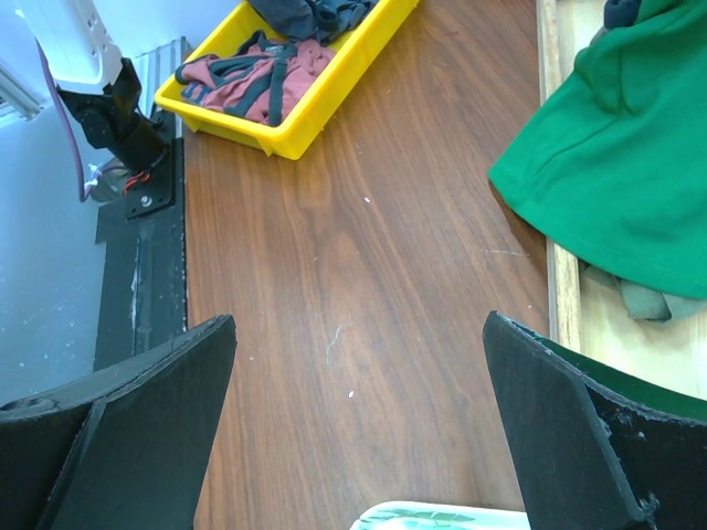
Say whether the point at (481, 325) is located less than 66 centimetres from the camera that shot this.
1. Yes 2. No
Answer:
1
